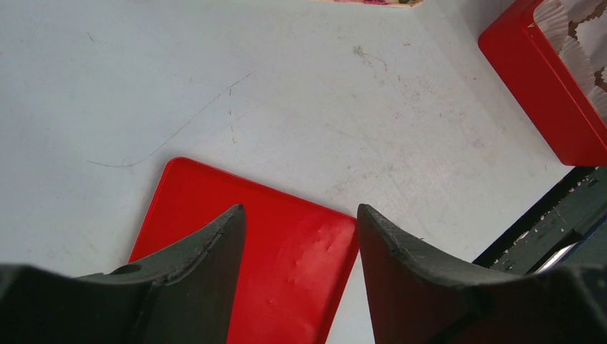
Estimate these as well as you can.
[INFO] the surface at <593, 96> depth: 0.360m
[INFO] straight-line distance the surface at <525, 88> to the surface at <587, 115>: 0.061m
[INFO] the surface at <245, 193> depth: 0.298m
[INFO] depth to the surface at <525, 88>: 0.337m
[INFO] the surface at <285, 331> camera distance: 0.310m
